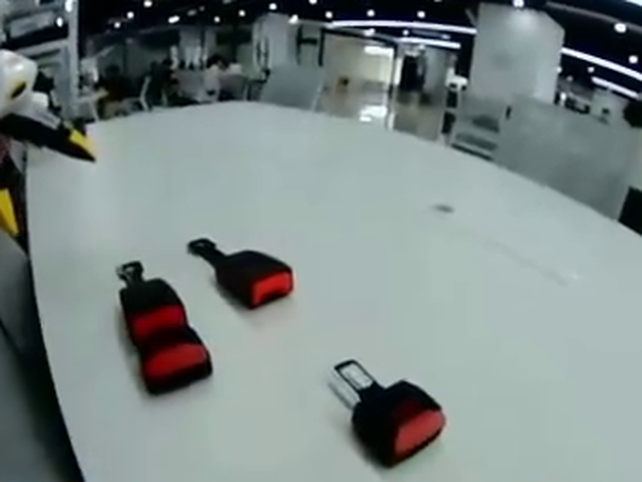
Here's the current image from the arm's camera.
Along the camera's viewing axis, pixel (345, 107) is 6.11m out.
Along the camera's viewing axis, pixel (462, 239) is 0.55m out.
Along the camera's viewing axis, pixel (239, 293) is 0.35m out.
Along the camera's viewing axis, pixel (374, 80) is 5.95m out.
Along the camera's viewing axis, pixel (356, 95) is 6.07m out.
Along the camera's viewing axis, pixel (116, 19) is 4.97m out.
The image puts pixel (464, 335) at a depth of 0.35m.
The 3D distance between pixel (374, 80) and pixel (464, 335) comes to 6.26m.
